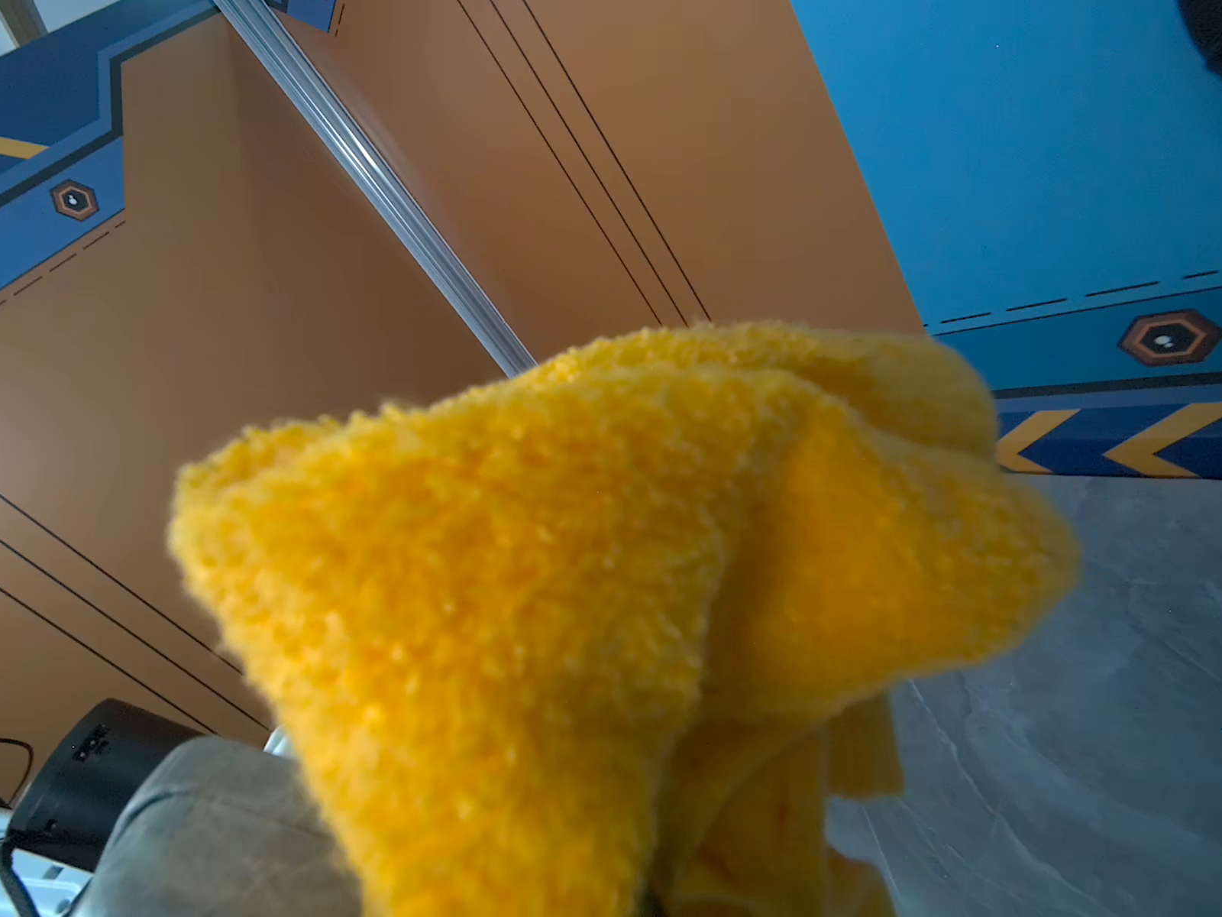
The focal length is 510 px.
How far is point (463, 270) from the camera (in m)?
0.859
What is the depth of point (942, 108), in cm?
34.7
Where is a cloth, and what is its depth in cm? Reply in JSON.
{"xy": [577, 600], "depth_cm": 5.4}
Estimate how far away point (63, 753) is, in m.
0.221
